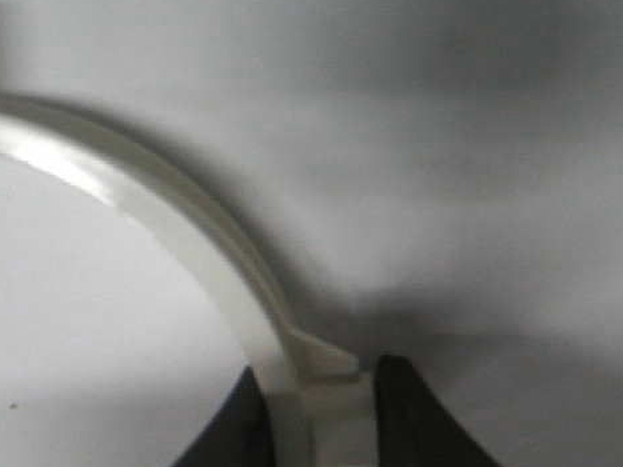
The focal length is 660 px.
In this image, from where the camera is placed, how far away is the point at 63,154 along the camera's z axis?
9.8 cm

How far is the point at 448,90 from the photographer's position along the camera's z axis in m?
0.107

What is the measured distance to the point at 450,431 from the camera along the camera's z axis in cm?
8.7

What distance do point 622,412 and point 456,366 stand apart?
31mm

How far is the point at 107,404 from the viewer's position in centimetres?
12.3

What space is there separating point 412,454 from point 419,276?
0.038 metres

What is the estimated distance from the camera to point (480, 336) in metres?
0.117

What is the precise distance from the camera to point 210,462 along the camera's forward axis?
0.267ft

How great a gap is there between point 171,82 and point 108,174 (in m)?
0.021

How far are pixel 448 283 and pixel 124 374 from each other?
61mm

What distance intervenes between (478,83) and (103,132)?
6.1 cm

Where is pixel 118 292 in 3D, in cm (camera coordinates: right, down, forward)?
(-3.4, 1.0, 11.7)

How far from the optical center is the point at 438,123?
0.356 feet

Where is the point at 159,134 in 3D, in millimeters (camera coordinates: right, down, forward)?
(-25, -17, 111)

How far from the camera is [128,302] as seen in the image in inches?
4.61

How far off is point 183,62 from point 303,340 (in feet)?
0.162

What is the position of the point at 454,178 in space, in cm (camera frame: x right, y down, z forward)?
(2.4, -0.9, 11.1)

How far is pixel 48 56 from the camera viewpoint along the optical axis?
0.356 ft
